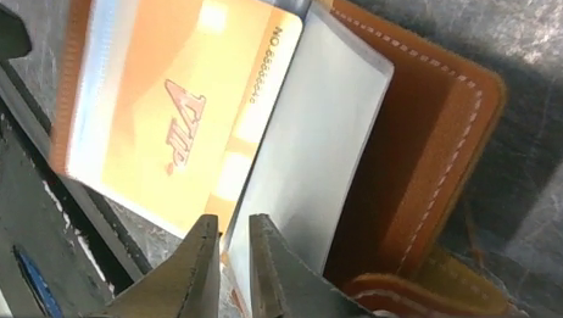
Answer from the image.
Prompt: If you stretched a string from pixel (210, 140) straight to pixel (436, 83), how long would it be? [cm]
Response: roughly 8 cm

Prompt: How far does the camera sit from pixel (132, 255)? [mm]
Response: roughly 252 mm

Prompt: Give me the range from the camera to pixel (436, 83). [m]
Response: roughly 0.12 m

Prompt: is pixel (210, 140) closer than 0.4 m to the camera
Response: yep

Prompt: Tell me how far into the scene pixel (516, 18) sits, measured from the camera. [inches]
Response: roughly 5 in

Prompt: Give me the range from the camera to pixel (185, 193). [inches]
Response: roughly 7 in

